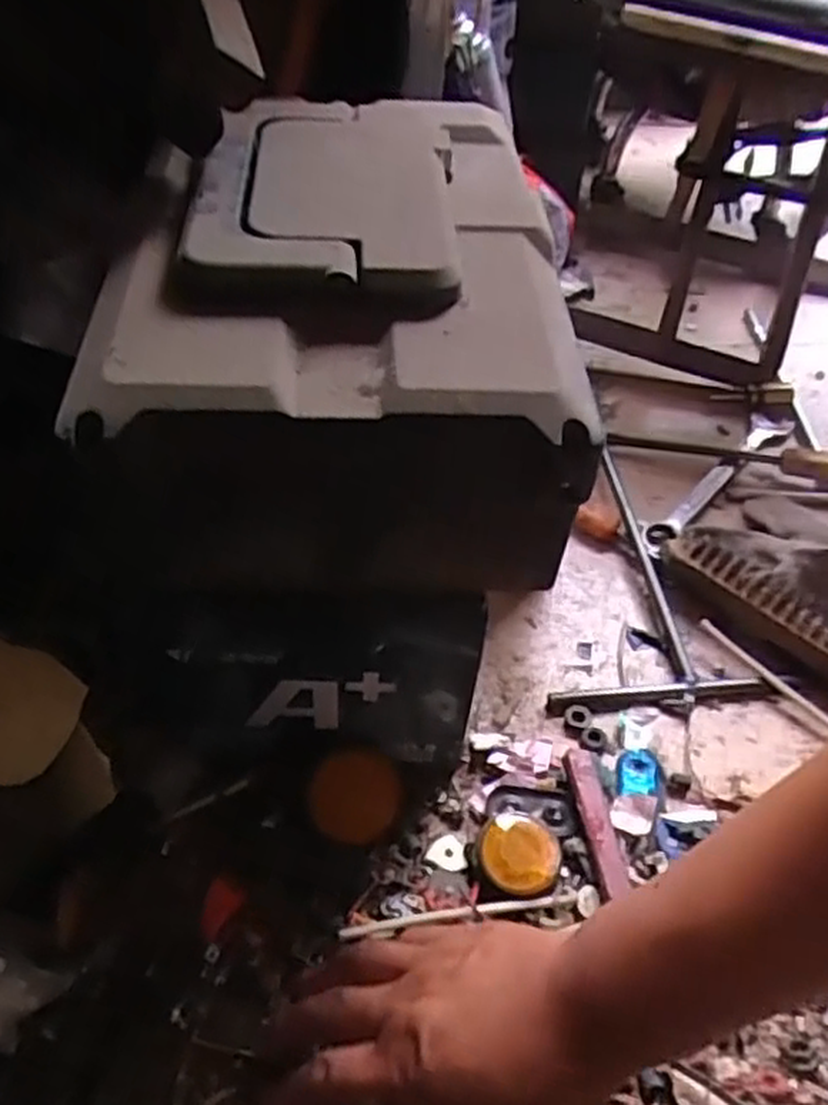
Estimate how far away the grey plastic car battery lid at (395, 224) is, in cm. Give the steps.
Edges: (56, 418), (601, 425)
Real size ≈ 25.9 cm
Size in pixels = √((601 - 56)² + (425 - 418)²) = 545 px
Focal length ≈ 860 px
Depth = focal length · real size / size in pixels = 860 · 25.9 / 545 = 40.9 cm
